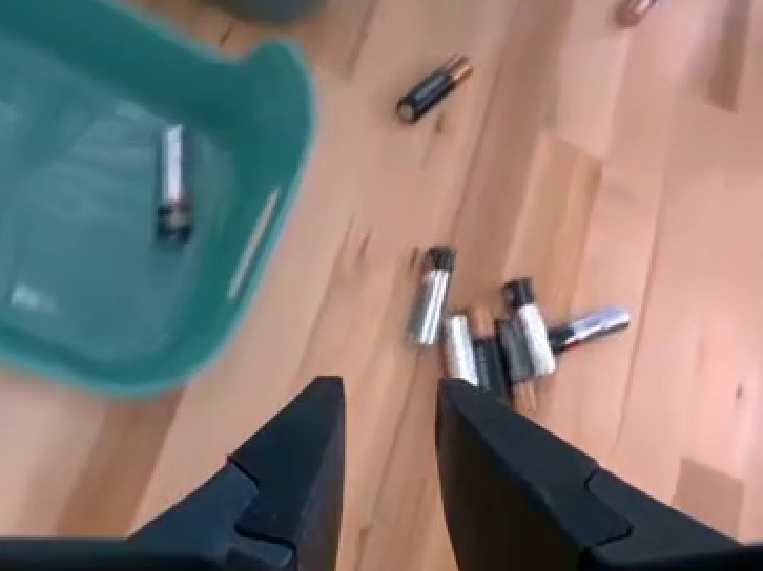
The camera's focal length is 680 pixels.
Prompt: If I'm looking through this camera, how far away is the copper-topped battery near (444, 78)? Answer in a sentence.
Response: It's about 35.1 cm away.

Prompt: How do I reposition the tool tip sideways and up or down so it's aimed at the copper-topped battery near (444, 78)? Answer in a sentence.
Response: Shift it 4.7 cm right and 3.9 cm up.

